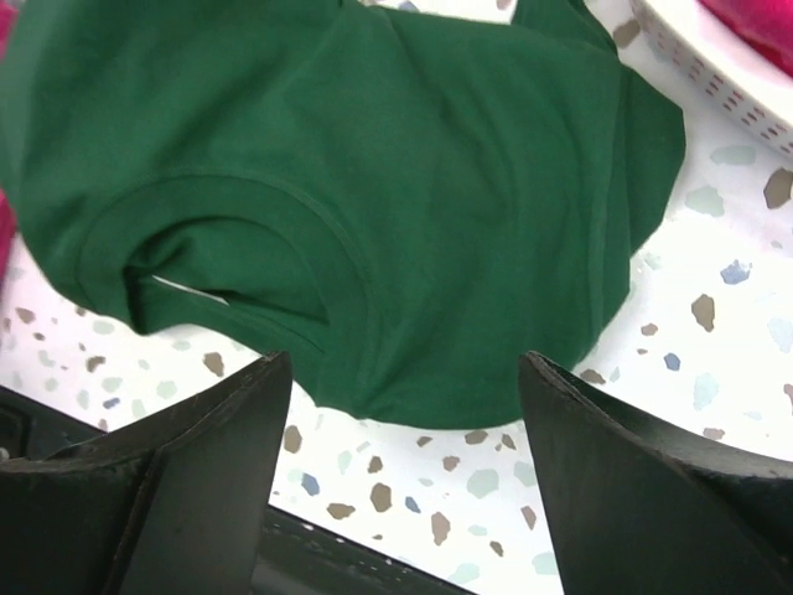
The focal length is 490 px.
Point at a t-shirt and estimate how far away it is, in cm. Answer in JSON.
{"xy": [405, 201], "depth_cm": 24.8}
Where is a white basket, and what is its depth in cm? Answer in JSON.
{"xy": [741, 83], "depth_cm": 17.5}
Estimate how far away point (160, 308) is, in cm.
32.2
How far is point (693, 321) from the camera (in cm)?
25.8
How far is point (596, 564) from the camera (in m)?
0.089
